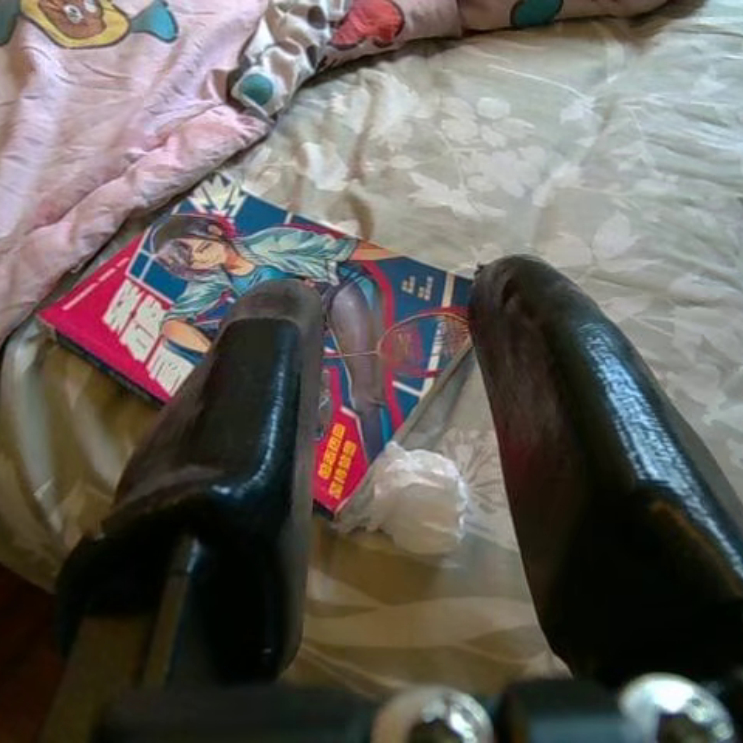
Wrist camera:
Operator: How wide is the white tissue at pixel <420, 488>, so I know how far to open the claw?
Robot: A gripper closing on the white tissue at pixel <420, 488> needs an opening of about 1.7 in.
